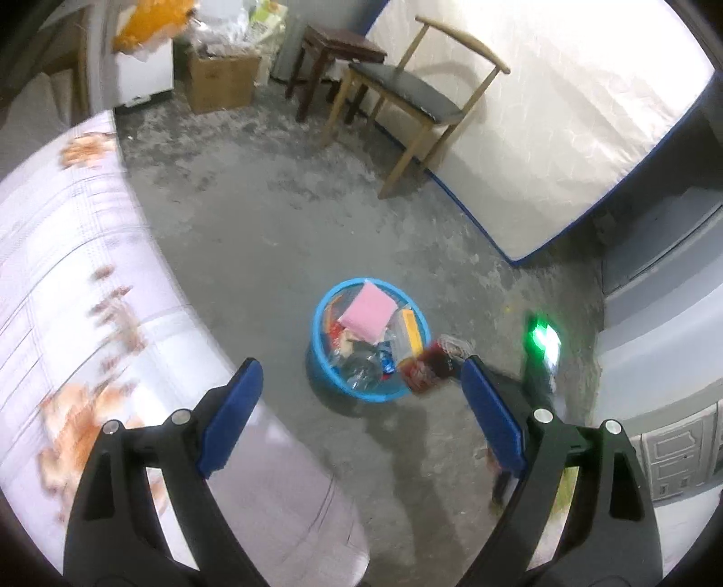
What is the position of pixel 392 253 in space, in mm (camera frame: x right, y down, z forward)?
(102, -118, 949)

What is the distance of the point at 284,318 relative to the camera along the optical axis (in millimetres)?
699

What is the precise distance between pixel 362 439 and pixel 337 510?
50.7cm

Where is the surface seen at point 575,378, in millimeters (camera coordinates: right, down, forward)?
(1153, 490, 1116)

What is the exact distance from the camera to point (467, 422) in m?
0.767

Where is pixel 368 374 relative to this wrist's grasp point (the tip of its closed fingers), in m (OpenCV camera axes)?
(0.010, 0.133, 0.392)

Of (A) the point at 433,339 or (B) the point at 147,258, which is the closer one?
(B) the point at 147,258

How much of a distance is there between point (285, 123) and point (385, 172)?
0.513 meters

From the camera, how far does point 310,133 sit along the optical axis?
1096 millimetres

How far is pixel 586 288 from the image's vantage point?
1.680 m

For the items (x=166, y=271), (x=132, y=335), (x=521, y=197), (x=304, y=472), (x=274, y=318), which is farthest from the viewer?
(x=521, y=197)

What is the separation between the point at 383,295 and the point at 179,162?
0.872 meters

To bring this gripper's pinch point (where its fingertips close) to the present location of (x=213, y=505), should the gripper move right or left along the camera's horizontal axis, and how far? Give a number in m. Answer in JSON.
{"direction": "left", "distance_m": 0.033}

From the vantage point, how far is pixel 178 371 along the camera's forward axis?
0.160 meters

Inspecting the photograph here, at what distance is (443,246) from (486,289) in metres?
0.257

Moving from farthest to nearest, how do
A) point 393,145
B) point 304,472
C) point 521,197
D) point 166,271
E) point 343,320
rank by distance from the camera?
point 393,145, point 521,197, point 343,320, point 166,271, point 304,472

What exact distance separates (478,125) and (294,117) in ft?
2.794

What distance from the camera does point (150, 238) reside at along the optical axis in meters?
0.211

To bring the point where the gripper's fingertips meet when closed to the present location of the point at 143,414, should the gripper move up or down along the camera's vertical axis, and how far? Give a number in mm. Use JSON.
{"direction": "down", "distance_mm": 50}

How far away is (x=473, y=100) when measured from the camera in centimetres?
85.2

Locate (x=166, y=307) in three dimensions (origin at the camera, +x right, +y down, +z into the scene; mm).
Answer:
(-158, 16, 182)

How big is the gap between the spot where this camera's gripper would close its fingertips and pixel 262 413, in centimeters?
12.5

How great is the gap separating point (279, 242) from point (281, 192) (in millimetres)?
210

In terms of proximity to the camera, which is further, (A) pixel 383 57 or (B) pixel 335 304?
(A) pixel 383 57

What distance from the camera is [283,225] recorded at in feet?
2.704

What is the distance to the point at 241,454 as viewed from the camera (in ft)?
0.501

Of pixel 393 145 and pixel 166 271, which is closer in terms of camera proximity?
pixel 166 271
